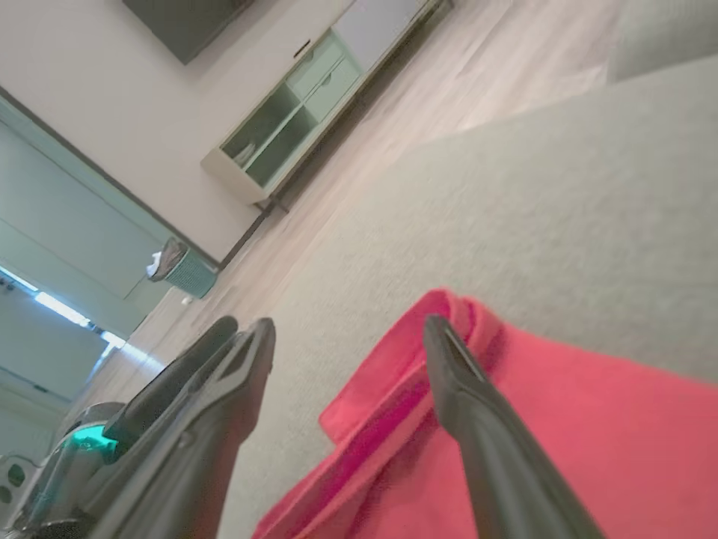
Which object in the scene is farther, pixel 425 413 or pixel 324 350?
pixel 324 350

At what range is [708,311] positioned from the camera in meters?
0.136

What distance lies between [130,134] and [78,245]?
4.068ft

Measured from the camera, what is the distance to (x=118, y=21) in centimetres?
194.2

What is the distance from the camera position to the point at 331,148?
2.389 meters

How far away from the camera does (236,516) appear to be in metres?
0.256

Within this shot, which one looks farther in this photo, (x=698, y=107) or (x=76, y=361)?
(x=76, y=361)

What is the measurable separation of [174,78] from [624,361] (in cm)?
254.5

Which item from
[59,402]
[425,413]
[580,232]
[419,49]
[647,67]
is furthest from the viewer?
[59,402]

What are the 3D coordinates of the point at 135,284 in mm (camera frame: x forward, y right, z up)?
(2940, -1834, -118)

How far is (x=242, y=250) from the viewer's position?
2.358 m

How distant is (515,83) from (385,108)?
99.4 cm

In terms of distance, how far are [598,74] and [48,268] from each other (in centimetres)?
339.8

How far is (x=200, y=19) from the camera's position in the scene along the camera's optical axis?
204.3 cm

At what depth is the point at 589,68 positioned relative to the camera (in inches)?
40.46

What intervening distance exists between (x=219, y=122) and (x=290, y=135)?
475mm

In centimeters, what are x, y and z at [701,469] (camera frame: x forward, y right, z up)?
(8.8, 8.7, -5.0)

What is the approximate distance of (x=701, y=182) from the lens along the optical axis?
175mm

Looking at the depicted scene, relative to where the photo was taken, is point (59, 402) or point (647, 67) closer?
point (647, 67)

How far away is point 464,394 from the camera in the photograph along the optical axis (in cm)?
7.8

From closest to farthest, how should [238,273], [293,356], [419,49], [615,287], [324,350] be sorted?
[615,287] → [324,350] → [293,356] → [238,273] → [419,49]

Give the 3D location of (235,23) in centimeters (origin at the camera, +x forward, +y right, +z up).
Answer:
(223.7, -72.9, 145.2)

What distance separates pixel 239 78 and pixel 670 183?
2530mm
